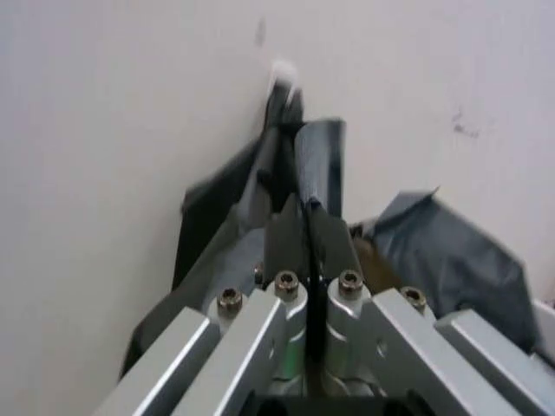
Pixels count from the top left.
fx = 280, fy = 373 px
Question: distance the surface at x=58, y=191 and the surface at x=358, y=68
Use centimeters. Reply in plain English.
Answer: The surface at x=58, y=191 and the surface at x=358, y=68 are 53.1cm apart.

Question: Measure how far the surface at x=21, y=50 and the surface at x=16, y=340 are from each other. Use centimeters. Reply in plain English.
Answer: Going straight from the surface at x=21, y=50 to the surface at x=16, y=340 covers 29.3cm.

Question: Camera distance of the surface at x=375, y=43 in centimeters? Reply in plain English.
Answer: The distance between the camera and the surface at x=375, y=43 comes out to 56.5cm.

